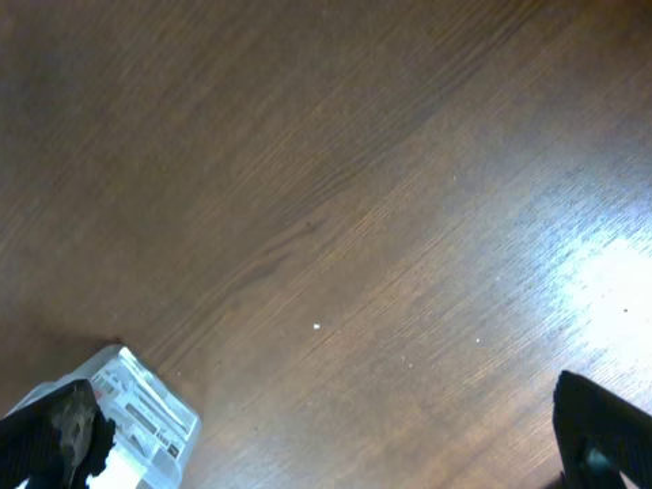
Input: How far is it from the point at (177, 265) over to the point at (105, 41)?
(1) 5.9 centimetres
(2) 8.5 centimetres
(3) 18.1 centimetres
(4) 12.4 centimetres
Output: (3) 18.1 centimetres
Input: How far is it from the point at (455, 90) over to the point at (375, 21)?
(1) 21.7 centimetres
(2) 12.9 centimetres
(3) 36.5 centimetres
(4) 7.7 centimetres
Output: (4) 7.7 centimetres
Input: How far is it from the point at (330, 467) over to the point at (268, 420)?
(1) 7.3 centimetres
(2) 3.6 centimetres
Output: (1) 7.3 centimetres
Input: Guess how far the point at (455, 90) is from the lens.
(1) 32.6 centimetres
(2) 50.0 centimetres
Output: (1) 32.6 centimetres
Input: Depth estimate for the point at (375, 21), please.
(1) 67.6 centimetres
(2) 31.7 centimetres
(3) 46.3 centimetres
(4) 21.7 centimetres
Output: (2) 31.7 centimetres
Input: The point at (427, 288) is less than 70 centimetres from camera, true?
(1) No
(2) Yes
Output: (2) Yes
